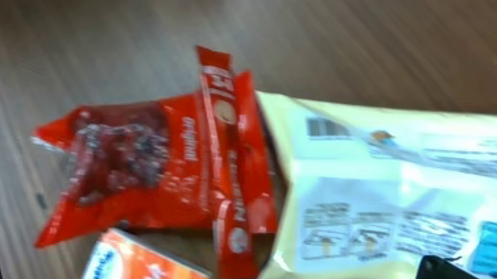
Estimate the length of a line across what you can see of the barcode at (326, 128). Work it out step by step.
Real span ≈ 2.5 cm
Edges: (307, 128), (346, 128)
Span in the image = 346 − 307 = 39 px
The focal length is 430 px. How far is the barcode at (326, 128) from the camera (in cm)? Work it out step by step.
Depth = focal length × real span / span in the image = 430 × 2.5 / 39 = 27.6 cm
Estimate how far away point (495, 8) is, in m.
0.336
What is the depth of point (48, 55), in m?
0.351
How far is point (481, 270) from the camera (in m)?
0.259
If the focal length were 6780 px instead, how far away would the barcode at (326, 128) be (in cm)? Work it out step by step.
Depth = focal length × real span / span in the image = 6780 × 2.5 / 39 = 434.6 cm
